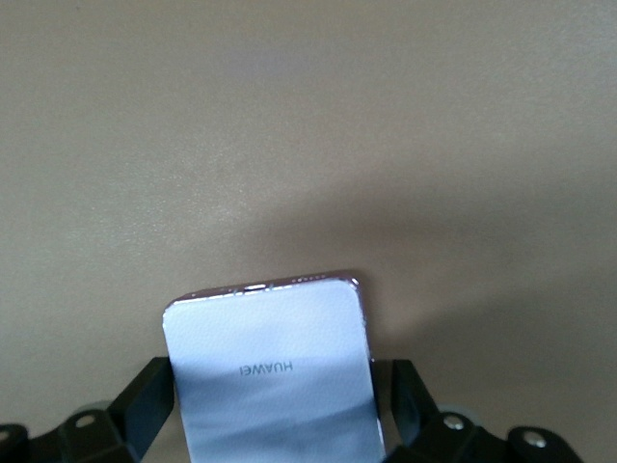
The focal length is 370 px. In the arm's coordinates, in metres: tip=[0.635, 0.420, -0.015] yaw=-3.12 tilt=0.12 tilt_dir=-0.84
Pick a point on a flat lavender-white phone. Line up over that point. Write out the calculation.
Flat lavender-white phone: pixel (274, 377)
Where the gripper would land: (286, 368)
Offset right in the image ~ -0.001 m
Offset up in the image ~ 0.007 m (measured parallel to the ground, though from here the point appears below the landing spot)
Image right, in the arm's axes = (cos(yaw), sin(yaw)) = (cos(-3.12), sin(-3.12)) = (-1.000, -0.022)
Image up, in the arm's axes = (-sin(yaw), cos(yaw)) = (0.022, -1.000)
Move = offset right * image right + offset up * image up = -0.001 * (-1.000, -0.022) + 0.007 * (0.022, -1.000) = (0.001, -0.007) m
Goal = tip + move = (0.635, 0.420) + (0.001, -0.007) = (0.636, 0.413) m
Length of the move = sqrt(0.001**2 + (-0.007)**2) = 0.007 m
Lined up before the move (within 0.02 m)? 0.007 < 0.02, so yes
